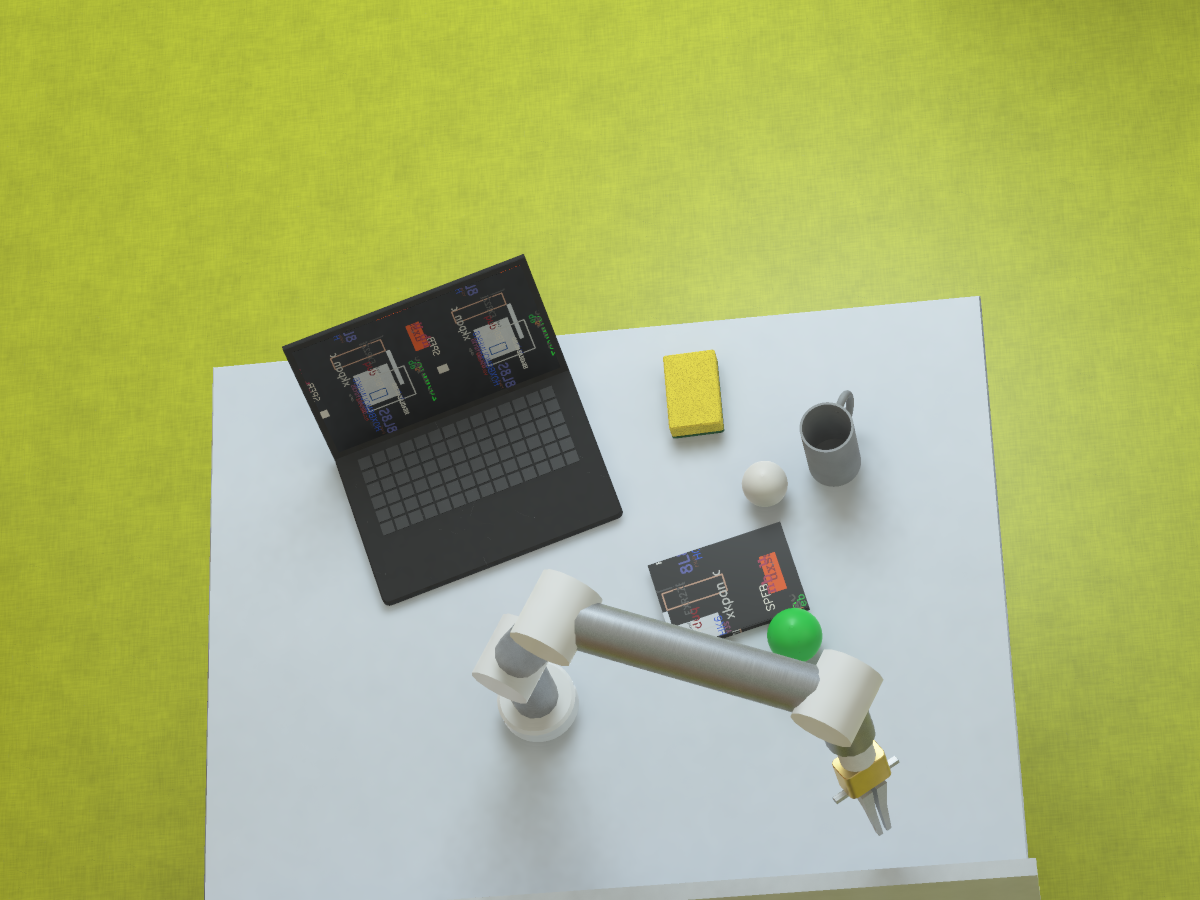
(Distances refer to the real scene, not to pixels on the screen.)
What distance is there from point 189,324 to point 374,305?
291mm

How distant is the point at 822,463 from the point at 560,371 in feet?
1.25

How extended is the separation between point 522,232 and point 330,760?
4.081 ft

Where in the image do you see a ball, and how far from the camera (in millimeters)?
[764, 483], 3960 millimeters

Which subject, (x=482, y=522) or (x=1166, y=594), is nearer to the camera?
(x=482, y=522)

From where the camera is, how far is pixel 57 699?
188.38 inches

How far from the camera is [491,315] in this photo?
4.02 metres

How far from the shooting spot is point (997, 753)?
384.1cm

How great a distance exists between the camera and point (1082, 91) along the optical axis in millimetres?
4909

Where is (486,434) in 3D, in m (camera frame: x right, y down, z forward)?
(-0.143, -0.020, 4.089)

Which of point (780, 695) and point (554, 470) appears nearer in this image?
point (780, 695)

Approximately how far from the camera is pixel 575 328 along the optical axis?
192.42 inches

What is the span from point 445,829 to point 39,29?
1893 mm

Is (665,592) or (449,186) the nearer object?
(665,592)

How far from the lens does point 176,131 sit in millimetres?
5128

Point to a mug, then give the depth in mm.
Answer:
(831, 441), 4023 mm

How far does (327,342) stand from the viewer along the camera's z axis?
3987mm

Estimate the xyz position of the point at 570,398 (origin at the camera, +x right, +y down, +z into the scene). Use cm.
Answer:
(-3.7, -6.5, 409.1)

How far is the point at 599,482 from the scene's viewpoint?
404.1cm
